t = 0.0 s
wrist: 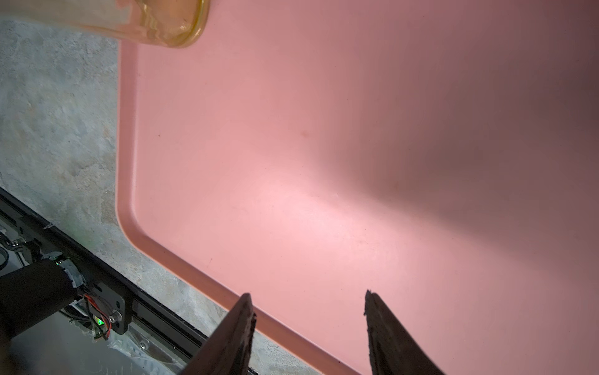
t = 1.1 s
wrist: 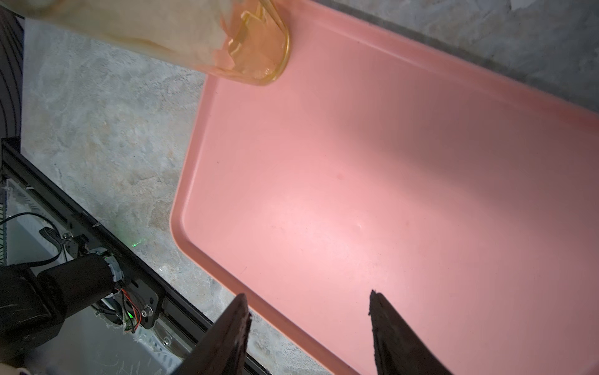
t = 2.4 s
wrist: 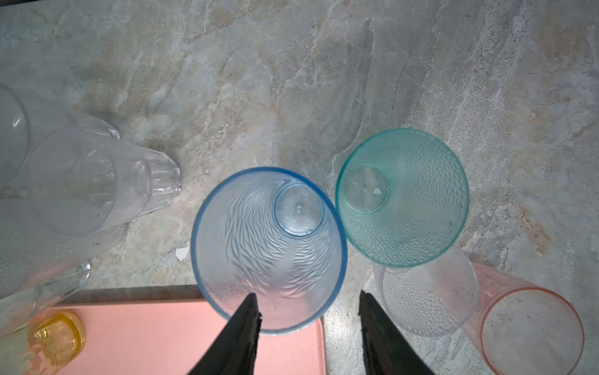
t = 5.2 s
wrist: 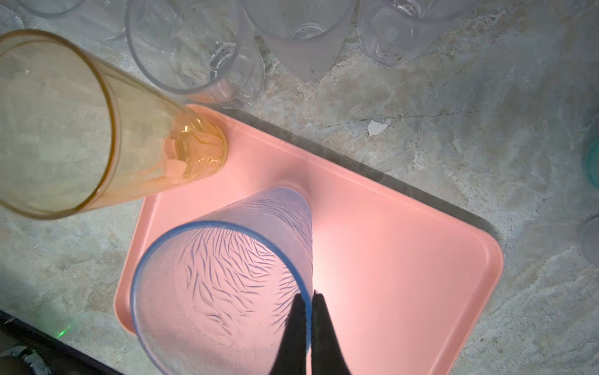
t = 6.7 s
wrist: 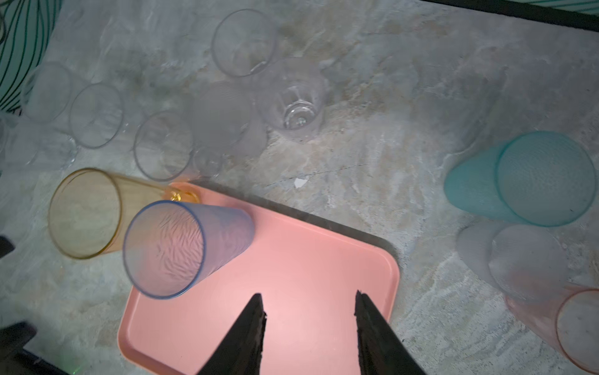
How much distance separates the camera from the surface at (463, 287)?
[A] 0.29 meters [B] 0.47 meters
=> [A] 0.29 meters
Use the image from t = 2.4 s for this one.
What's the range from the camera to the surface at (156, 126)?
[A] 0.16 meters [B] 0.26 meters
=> [B] 0.26 meters
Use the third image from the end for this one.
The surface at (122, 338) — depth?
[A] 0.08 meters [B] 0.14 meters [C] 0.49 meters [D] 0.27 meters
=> [D] 0.27 meters
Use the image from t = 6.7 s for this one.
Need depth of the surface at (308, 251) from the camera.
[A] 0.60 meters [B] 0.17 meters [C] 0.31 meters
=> [C] 0.31 meters
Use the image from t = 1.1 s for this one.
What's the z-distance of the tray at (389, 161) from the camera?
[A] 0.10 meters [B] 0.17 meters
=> [B] 0.17 meters
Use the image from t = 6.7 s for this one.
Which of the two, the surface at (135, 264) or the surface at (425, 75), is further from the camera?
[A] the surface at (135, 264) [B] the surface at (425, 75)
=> [B] the surface at (425, 75)
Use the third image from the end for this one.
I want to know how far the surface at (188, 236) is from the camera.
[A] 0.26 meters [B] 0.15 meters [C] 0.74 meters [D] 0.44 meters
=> [A] 0.26 meters
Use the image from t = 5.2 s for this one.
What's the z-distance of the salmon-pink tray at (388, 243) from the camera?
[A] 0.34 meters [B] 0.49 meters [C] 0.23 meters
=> [C] 0.23 meters
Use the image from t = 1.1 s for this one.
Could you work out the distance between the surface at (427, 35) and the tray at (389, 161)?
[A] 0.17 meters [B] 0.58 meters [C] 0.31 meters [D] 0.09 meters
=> [D] 0.09 meters
